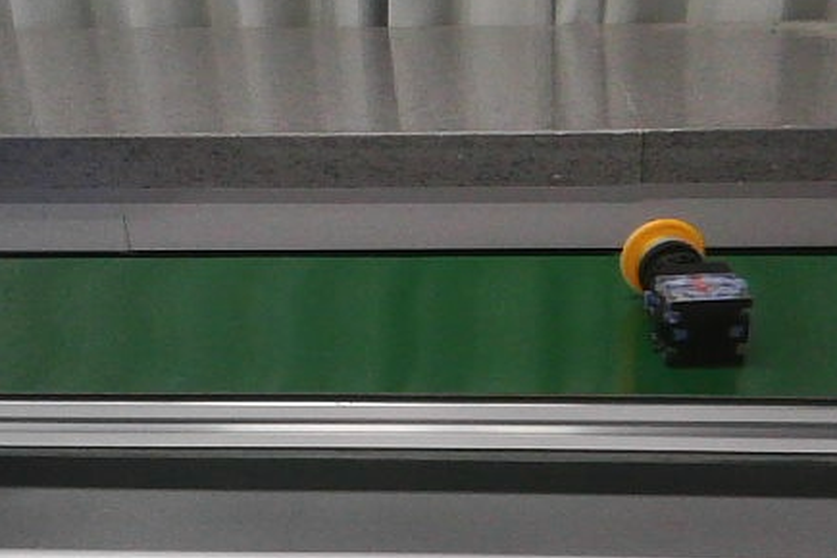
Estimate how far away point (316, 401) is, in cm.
36.2
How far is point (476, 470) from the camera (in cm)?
43.4
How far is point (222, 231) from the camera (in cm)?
69.6
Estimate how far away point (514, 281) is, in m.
0.460
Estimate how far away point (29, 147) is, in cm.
66.3
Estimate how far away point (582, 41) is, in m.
1.216
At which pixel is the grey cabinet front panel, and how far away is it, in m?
(726, 224), 0.680 m
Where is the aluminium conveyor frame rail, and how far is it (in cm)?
(60, 424), 37.4 cm
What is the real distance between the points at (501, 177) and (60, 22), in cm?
89.6
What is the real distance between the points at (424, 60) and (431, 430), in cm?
97.8
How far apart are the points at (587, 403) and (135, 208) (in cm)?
46.8
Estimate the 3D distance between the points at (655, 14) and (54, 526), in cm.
104.9
